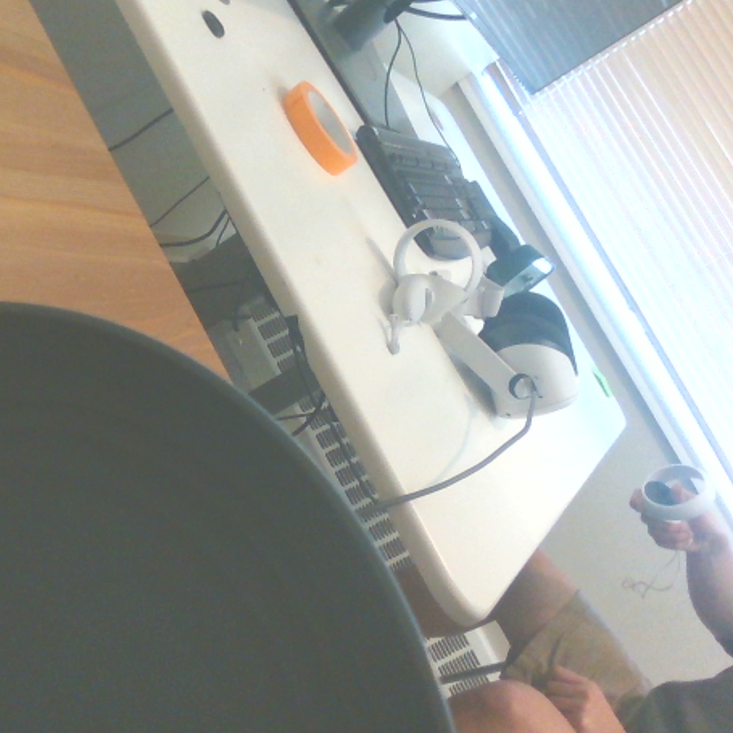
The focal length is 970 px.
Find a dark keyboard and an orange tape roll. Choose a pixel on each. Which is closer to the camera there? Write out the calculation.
Dark keyboard: at (424, 184), depth: about 136.5 cm
Orange tape roll: at (313, 120), depth: about 104.3 cm
Compare the depths: 104.3 < 136.5
Closer: orange tape roll
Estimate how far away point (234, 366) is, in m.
2.652
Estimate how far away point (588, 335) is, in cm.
238.6
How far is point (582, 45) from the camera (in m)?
1.762
